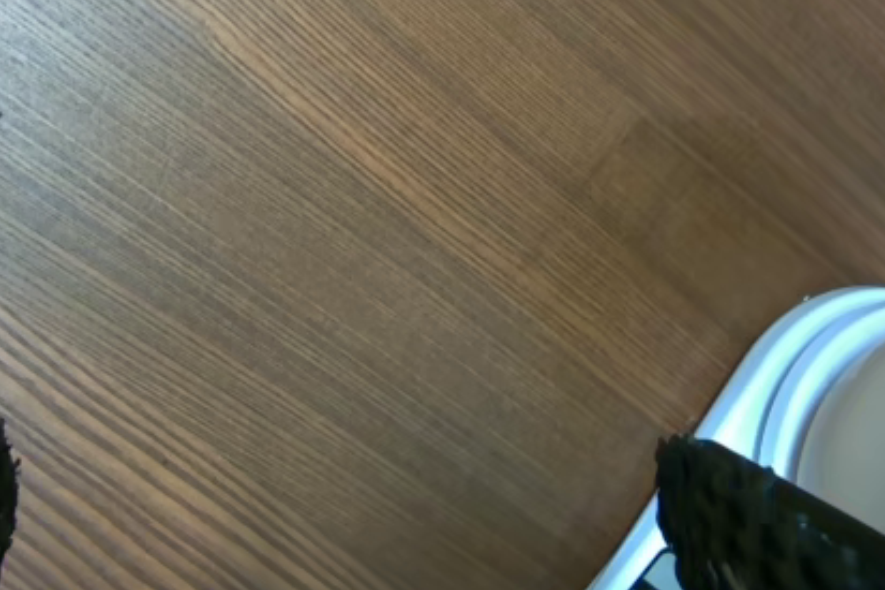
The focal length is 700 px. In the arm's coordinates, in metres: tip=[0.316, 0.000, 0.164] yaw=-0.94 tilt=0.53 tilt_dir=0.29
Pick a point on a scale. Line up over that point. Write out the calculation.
Scale: pixel (834, 329)
Where the gripper would land: (260, 332)
Offset right in the image ≈ 0.231 m
Offset up in the image ≈ 0.002 m
Image right, in the arm's axes = (cos(yaw), sin(yaw)) = (cos(-0.94), sin(-0.94)) = (0.590, -0.808)
Image up, in the arm's axes = (-sin(yaw), cos(yaw)) = (0.808, 0.590)
Move = offset right · image right + offset up · image up = 0.231 · (0.590, -0.808) + 0.002 · (0.808, 0.590) = (0.138, -0.185) m
Goal = tip + move = (0.316, 0.000) + (0.138, -0.185) = (0.454, -0.185) m
Length of the move = √(0.138² + (-0.185)²) = 0.231 m
Lined up before the move (within 0.02 m)? 0.231 ≥ 0.02, so no
